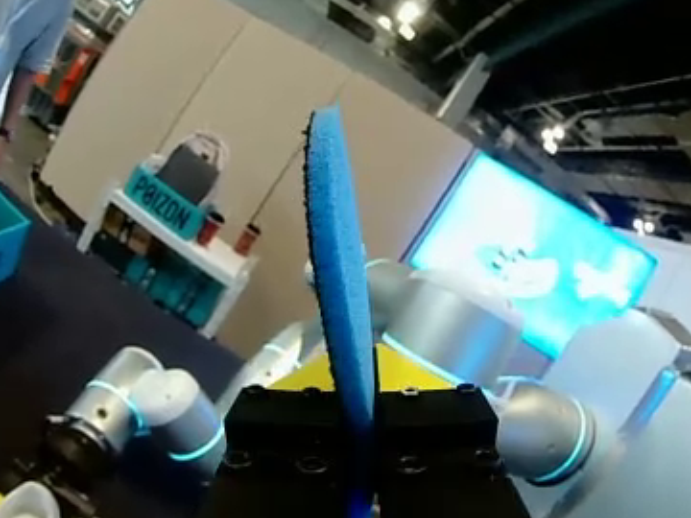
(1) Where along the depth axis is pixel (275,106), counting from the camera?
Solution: 2.16 metres.
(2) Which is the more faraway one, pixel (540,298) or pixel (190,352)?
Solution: Pixel (540,298).
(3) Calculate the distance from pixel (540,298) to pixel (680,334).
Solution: 1.42 metres.
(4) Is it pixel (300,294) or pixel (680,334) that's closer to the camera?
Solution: Pixel (680,334).
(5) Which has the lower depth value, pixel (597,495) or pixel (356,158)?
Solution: Pixel (597,495).
